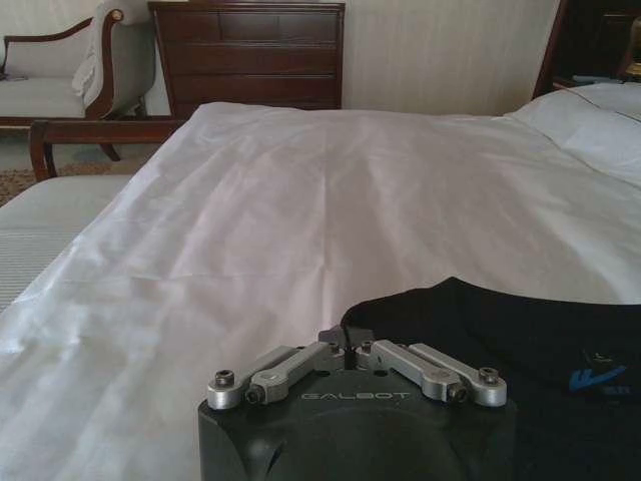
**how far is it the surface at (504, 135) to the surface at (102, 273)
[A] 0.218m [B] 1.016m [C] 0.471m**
B

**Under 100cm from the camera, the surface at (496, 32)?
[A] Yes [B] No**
B

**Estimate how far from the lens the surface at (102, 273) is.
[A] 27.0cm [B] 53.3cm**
B

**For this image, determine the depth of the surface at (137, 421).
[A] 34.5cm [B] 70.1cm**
A

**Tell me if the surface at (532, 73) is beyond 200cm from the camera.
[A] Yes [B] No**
A

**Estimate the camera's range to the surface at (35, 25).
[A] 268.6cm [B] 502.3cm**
A

